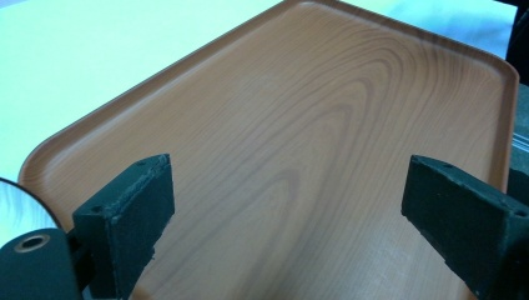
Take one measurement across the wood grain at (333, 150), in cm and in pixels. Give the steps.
Actual size ≈ 34.4 cm
Opposite edges: (34, 150), (508, 150)
Size in the image = 508 − 34 = 474 px
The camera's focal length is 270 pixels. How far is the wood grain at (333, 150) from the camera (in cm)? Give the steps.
Distance = focal length × actual size / size in the image = 270 × 34.4 / 474 = 19.6 cm
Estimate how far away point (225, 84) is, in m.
0.242
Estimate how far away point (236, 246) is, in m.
0.152
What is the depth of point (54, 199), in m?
0.163
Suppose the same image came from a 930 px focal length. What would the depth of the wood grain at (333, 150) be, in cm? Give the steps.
Distance = focal length × actual size / size in the image = 930 × 34.4 / 474 = 67.5 cm
